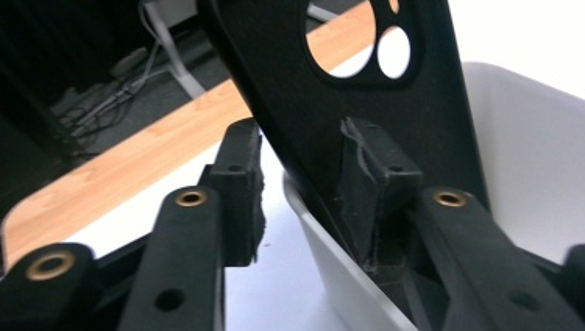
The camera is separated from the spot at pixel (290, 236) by 0.204m.
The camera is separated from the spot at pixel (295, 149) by 0.101m.
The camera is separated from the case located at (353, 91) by 0.109m.
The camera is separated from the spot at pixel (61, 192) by 0.291m.
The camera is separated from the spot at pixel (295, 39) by 0.100m.
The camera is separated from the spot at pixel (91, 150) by 1.398m.
